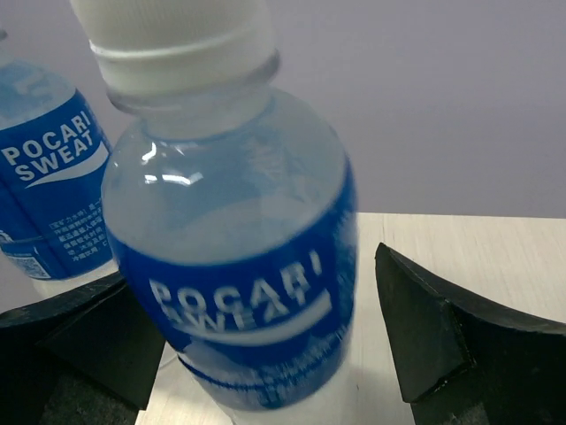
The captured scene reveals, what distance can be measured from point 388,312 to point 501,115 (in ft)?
0.988

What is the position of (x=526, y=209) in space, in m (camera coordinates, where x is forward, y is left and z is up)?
(0.393, -0.270, 0.001)

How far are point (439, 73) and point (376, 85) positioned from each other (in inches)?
2.37

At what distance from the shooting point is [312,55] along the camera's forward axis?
35.1 centimetres

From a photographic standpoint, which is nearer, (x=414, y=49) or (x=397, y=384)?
(x=397, y=384)

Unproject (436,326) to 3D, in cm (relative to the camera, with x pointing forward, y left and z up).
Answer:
(8.6, -3.6, -2.9)

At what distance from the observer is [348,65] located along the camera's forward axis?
34.8 cm

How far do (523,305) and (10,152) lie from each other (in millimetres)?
278

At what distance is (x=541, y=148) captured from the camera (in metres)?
0.347

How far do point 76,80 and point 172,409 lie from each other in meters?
0.427

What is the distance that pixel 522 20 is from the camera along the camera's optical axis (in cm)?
28.5

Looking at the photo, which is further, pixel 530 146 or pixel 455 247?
pixel 530 146

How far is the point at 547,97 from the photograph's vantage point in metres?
0.317

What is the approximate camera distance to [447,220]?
0.285 m

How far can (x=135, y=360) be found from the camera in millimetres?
104

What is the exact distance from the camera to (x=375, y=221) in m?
0.292

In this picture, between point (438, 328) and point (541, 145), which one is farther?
point (541, 145)
